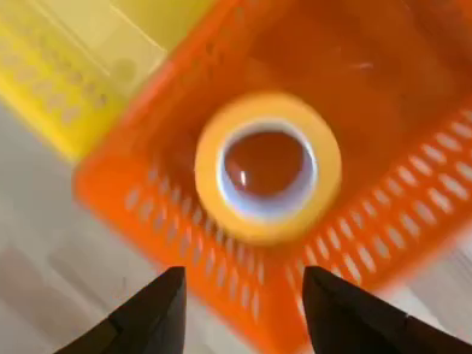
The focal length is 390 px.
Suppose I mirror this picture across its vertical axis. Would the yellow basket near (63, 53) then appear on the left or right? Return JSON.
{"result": "right"}

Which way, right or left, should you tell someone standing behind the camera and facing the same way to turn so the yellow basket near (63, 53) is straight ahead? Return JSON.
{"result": "left"}

